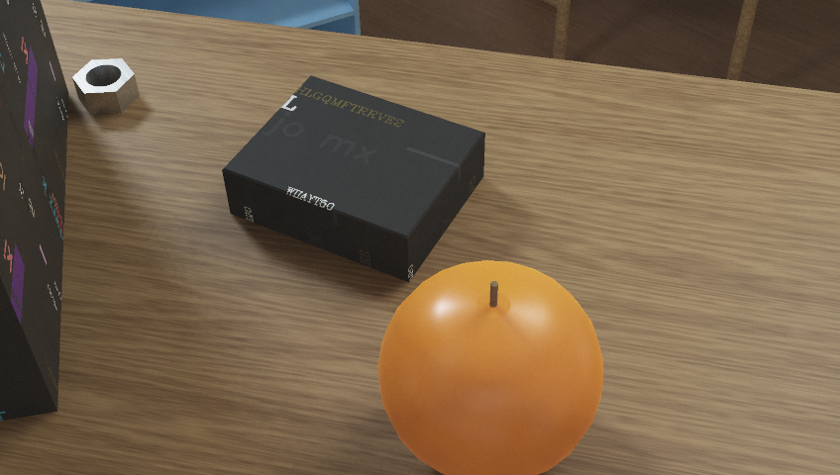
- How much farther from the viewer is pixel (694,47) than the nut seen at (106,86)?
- 2091 mm
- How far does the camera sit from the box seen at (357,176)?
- 473 mm
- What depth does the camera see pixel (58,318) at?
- 454 mm
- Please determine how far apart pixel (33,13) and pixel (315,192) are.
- 152 mm
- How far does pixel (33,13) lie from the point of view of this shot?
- 496 mm
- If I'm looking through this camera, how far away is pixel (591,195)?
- 503 mm
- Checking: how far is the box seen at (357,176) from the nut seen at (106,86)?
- 147 mm
